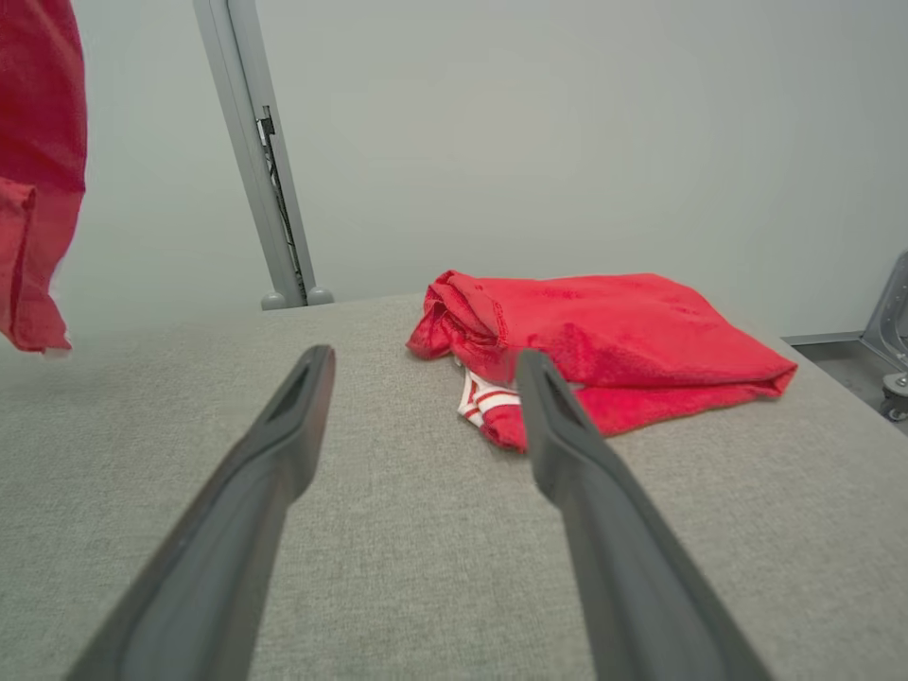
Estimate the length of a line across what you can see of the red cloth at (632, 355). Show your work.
Actual span ≈ 21.2 cm
Opposite edges: (443, 275), (743, 402)
Span in the image = sqrt((743 - 443)^2 + (402 - 275)^2) = 326 px
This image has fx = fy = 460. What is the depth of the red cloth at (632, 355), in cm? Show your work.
Depth = focal length * actual span / span in the image = 460 * 21.2 / 326 = 29.9 cm
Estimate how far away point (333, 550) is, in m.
0.21
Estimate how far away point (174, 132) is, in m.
0.57
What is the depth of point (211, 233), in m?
0.64
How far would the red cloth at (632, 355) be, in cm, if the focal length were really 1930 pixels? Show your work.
Depth = focal length * actual span / span in the image = 1930 * 21.2 / 326 = 125.5 cm
